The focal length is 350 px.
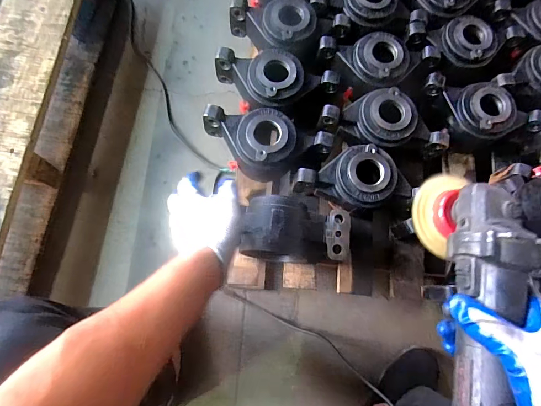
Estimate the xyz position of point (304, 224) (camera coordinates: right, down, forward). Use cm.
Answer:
(5.4, 3.4, 56.1)

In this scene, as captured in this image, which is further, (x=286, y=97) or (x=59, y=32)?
(x=59, y=32)

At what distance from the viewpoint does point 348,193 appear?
1.903 ft

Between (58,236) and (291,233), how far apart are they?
19.87 inches

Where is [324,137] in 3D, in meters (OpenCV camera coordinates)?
(0.094, -0.114, 0.605)

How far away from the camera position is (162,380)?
0.57 m

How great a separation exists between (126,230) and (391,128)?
22.02 inches

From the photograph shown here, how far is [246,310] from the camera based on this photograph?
2.351ft

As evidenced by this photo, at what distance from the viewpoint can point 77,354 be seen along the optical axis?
23.6 cm

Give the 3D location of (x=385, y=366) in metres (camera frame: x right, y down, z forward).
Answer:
(0.234, 0.332, 0.710)

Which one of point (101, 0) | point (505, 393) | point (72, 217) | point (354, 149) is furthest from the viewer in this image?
point (101, 0)

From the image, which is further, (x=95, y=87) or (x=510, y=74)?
(x=95, y=87)

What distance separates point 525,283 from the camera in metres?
0.34

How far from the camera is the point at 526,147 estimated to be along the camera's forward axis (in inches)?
27.38

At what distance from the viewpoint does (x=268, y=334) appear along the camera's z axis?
70.9cm

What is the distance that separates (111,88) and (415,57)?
2.172 ft

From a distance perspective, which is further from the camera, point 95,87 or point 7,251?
point 95,87

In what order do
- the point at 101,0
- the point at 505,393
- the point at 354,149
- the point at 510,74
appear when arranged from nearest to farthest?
the point at 505,393 < the point at 354,149 < the point at 510,74 < the point at 101,0

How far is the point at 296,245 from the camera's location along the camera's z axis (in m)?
0.55

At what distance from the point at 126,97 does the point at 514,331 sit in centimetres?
82.3

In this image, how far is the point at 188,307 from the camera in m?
0.33

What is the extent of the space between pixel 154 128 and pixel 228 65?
248 millimetres

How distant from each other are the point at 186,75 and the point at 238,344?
617mm
